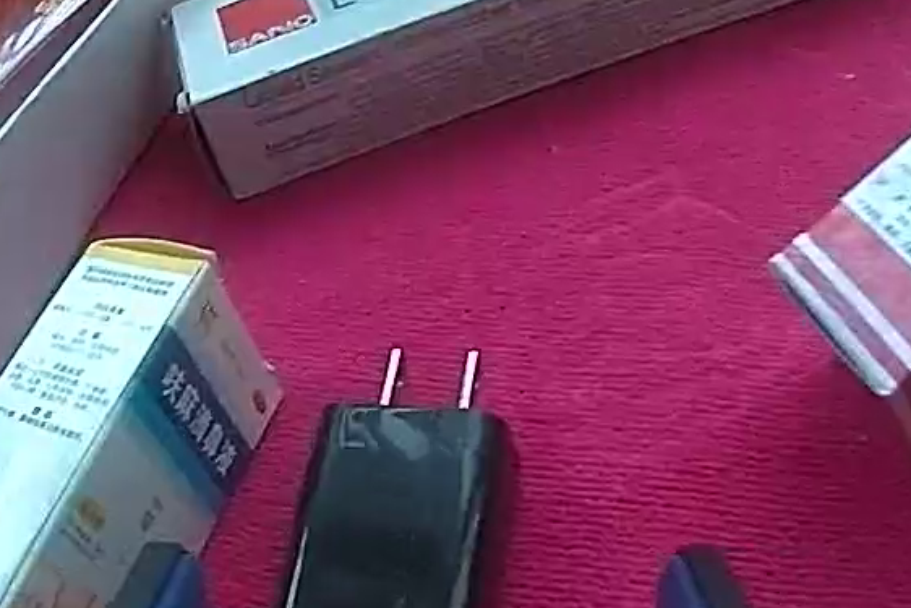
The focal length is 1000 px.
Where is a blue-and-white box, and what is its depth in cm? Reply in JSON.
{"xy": [88, 438], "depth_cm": 13.5}
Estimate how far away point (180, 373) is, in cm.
15.0
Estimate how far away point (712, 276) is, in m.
0.177
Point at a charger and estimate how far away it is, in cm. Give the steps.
Pixel: (391, 560)
Opposite edges: (297, 507), (493, 544)
Span in pixels = √((493 − 297)² + (544 − 507)²) = 199 px
True span ≈ 2.8 cm
Distance from the camera = focal length × true span / span in pixels = 1000 × 2.8 / 199 = 14.1 cm
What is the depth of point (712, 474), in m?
0.152
